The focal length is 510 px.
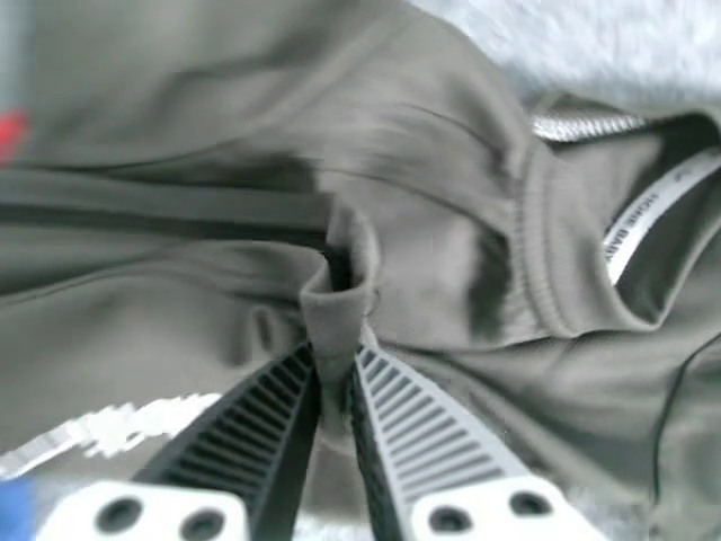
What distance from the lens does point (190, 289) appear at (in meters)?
0.15

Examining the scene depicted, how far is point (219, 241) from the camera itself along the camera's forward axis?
153 millimetres

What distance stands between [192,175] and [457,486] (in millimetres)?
112

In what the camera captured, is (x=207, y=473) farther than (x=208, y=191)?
No

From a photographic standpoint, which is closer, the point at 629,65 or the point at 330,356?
the point at 330,356

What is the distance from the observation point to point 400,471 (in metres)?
0.08

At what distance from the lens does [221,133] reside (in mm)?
146

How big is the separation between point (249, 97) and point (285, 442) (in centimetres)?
9.7

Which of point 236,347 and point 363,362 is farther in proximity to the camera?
point 236,347

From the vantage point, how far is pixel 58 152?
150 millimetres

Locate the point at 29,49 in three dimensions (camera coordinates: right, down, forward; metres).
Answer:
(-0.092, -0.061, 0.146)

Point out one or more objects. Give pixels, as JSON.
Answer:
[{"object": "olive shirt", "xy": [339, 281]}]

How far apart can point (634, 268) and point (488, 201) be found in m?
0.05

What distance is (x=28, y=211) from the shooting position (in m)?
0.15

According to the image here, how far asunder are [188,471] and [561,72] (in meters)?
0.15

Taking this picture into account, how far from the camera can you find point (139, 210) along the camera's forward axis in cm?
15.2

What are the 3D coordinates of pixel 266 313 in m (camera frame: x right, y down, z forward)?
(-0.026, 0.015, 0.154)

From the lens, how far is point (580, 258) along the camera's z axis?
150 millimetres
